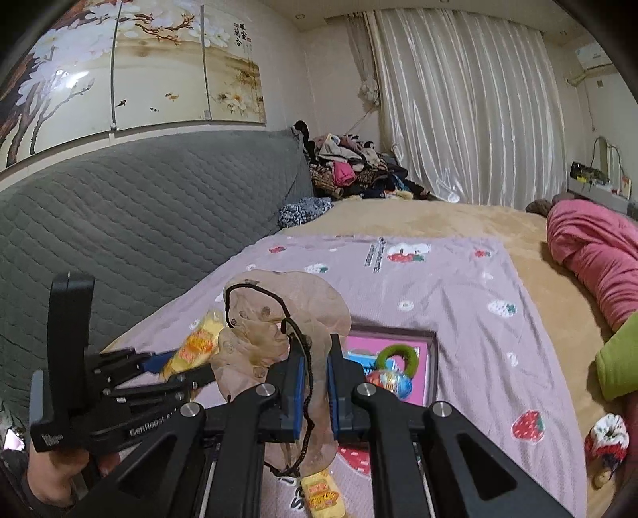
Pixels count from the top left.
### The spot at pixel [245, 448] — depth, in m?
0.05 meters

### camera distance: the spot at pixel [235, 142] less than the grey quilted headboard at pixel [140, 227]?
no

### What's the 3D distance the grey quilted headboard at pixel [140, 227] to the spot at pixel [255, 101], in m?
1.37 meters

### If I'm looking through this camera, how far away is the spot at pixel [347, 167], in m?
1.70 meters

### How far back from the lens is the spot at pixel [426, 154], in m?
1.99 meters

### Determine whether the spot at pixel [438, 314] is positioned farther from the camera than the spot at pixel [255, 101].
no

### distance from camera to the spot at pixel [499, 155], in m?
1.74 meters

